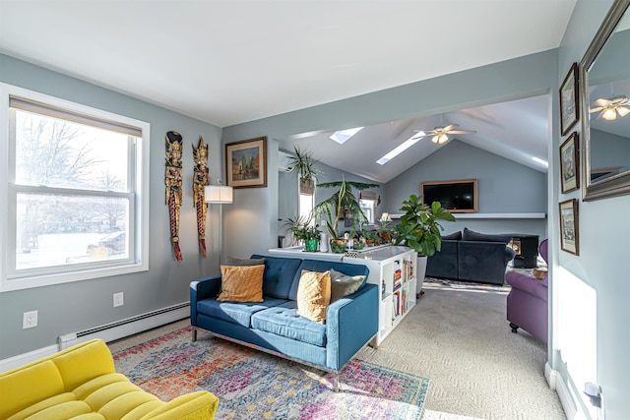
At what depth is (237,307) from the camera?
260 centimetres

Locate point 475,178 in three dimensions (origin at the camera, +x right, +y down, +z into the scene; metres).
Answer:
(4.80, -0.94, 8.65)

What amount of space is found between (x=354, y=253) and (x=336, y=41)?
1946 mm

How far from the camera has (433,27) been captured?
193 cm

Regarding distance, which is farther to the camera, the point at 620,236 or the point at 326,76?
the point at 326,76

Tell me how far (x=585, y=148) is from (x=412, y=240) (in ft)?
8.95

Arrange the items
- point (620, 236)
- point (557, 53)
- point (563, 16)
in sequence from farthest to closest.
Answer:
point (557, 53) → point (563, 16) → point (620, 236)

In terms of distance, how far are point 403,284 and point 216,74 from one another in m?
3.02

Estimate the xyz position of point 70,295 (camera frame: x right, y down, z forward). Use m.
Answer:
(-2.18, 0.76, 2.59)

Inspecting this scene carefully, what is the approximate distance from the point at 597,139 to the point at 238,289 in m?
2.73

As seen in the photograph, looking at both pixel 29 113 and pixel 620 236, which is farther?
pixel 29 113

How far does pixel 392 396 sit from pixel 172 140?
132 inches

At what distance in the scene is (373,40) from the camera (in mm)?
2098

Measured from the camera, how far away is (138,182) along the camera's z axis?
3.12 metres

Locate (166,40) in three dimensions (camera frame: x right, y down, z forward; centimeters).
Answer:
(-105, -121, 206)

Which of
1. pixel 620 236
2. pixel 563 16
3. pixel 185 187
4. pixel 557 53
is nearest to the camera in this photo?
pixel 620 236

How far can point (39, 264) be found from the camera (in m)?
2.45

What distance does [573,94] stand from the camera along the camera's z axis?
167cm

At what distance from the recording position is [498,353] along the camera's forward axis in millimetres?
2600

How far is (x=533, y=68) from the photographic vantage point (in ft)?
7.31

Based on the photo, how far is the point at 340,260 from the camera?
9.88ft

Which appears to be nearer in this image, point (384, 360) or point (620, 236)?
point (620, 236)

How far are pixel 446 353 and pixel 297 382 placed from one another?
4.55 feet
